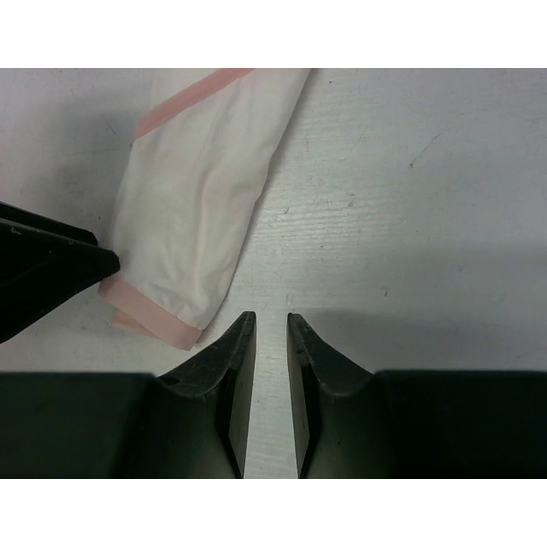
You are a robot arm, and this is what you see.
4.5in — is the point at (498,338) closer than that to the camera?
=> no
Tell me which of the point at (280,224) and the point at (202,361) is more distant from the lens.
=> the point at (280,224)
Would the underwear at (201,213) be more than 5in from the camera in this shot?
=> yes
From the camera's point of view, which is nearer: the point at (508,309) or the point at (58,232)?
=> the point at (508,309)
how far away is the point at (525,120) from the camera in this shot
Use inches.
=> approximately 6.3in
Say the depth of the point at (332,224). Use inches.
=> approximately 7.4in
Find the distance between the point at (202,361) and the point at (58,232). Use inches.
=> approximately 6.7in
